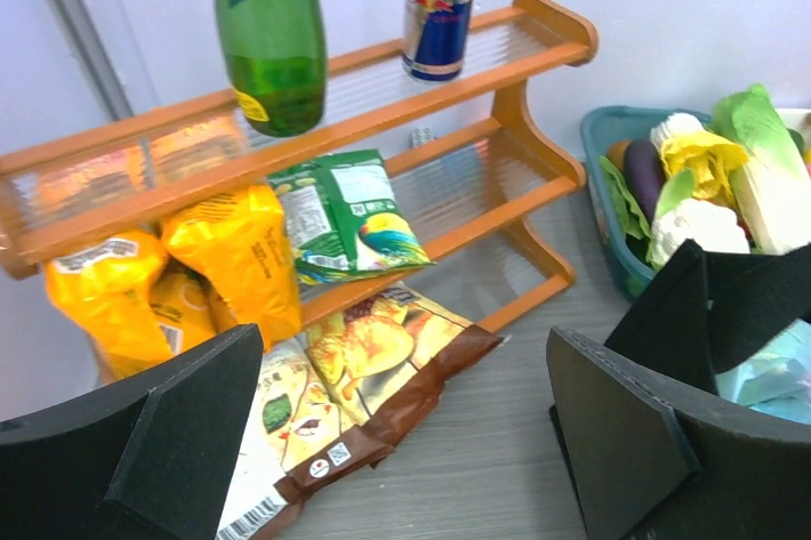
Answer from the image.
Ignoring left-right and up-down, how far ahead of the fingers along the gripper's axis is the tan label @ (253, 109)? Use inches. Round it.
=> Around 9in
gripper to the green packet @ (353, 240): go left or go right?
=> Left
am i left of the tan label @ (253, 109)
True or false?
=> False
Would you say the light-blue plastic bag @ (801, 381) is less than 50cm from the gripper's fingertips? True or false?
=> True
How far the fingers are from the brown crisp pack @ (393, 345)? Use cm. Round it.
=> Around 34cm
